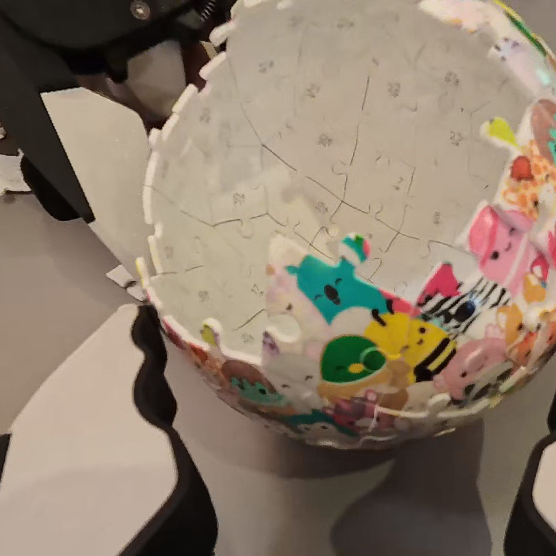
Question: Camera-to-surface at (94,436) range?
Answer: about 3.3 inches

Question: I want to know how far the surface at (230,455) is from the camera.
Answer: about 7.0 inches

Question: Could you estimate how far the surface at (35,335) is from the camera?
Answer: about 9.1 inches

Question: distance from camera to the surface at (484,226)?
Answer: about 3.2 inches

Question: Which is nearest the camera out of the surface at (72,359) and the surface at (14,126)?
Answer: the surface at (72,359)

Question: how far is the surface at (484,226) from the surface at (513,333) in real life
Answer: about 1.0 inches

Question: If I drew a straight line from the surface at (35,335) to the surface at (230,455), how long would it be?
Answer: about 4.3 inches

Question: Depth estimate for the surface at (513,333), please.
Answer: about 3.5 inches

